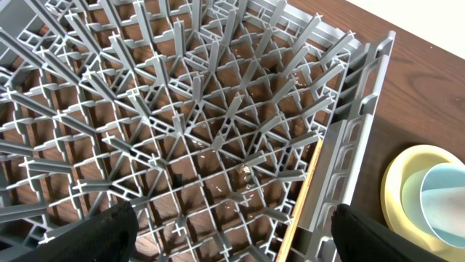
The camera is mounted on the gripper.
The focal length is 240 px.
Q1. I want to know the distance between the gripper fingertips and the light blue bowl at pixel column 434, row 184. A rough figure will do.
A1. approx 42 cm

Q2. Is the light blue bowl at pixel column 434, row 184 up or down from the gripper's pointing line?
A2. down

